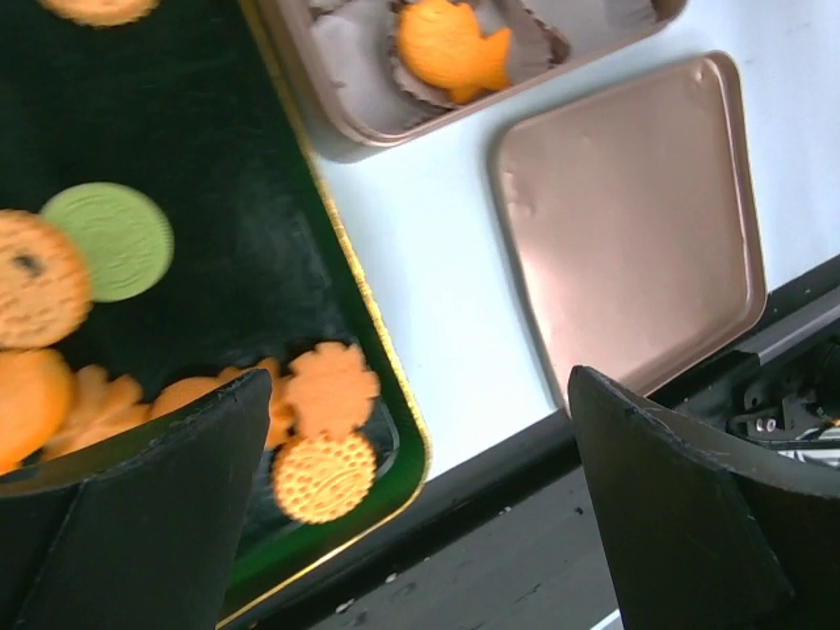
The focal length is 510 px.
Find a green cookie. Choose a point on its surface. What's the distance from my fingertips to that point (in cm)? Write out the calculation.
Where the fingertips would meet: at (418, 379), depth ≈ 14.9 cm
Green cookie: at (110, 240), depth ≈ 19.4 cm
Ahead = object depth − fingertip depth = 19.4 − 14.9 = 4.5 cm
Right of the fingertips ≈ -11.8 cm
Down from the fingertips ≈ -4.7 cm
Straight-line distance = √(ahead² + right² + down²) = √(4.5² + (-11.8)² + (-4.7)²) = 13.5 cm
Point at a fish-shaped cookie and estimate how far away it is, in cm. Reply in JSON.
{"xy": [453, 46], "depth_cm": 22.7}
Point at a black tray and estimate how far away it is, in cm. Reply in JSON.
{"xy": [236, 198], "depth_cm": 21.9}
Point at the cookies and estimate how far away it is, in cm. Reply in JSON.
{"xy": [330, 386], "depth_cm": 23.2}
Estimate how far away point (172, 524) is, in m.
0.092
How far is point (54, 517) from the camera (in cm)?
6.3
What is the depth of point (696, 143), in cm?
32.6
